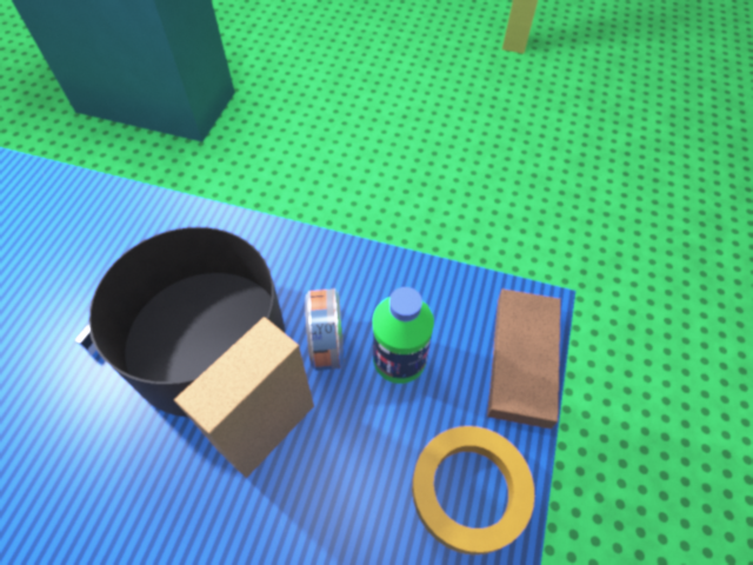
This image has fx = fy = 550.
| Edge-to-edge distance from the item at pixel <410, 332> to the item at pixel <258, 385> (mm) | 78 mm |
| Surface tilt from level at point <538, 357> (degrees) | 0 degrees |
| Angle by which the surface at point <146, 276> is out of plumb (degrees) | 0 degrees |
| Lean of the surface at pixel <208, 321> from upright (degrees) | 90 degrees |
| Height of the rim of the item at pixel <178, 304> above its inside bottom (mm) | 89 mm |
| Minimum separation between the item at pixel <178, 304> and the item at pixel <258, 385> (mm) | 15 mm |
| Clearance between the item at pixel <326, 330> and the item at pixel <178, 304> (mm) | 30 mm |
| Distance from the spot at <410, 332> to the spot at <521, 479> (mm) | 177 mm |
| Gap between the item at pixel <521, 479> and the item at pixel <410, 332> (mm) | 69 mm |
